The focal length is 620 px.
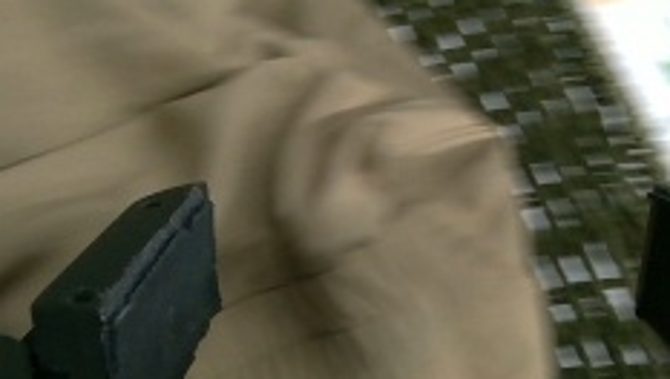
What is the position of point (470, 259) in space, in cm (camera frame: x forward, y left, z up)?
(17.8, -3.9, -2.0)

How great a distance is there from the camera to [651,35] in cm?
38.3

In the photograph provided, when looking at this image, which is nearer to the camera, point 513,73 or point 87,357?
point 87,357

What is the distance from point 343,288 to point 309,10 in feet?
0.31

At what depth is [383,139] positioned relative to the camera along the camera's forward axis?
172 mm

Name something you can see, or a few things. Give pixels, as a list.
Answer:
- tan cloth (56, 127)

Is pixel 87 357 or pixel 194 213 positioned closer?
pixel 87 357

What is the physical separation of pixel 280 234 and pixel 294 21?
0.256ft

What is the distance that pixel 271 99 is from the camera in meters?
0.17

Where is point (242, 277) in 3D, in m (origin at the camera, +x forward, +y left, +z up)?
(0.170, 0.024, -0.024)

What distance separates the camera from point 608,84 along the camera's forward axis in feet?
0.64

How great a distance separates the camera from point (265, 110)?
173 millimetres

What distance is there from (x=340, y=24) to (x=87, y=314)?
15.6cm

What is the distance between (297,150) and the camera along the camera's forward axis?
6.65 inches

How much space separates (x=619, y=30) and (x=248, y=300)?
0.31 meters

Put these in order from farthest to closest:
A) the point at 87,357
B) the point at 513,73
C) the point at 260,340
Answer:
1. the point at 513,73
2. the point at 260,340
3. the point at 87,357

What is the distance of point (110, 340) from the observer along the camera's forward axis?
68mm

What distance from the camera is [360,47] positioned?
0.20 m
